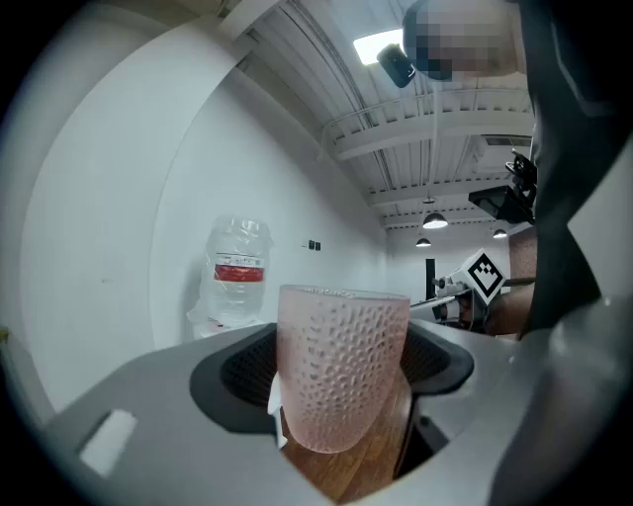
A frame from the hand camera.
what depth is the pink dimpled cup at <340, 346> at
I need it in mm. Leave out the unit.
72

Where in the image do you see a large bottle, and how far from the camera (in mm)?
<237, 273>, 513 millimeters

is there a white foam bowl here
Nope

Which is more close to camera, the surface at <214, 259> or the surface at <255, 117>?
surface at <214, 259>

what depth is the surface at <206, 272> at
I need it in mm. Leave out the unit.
468

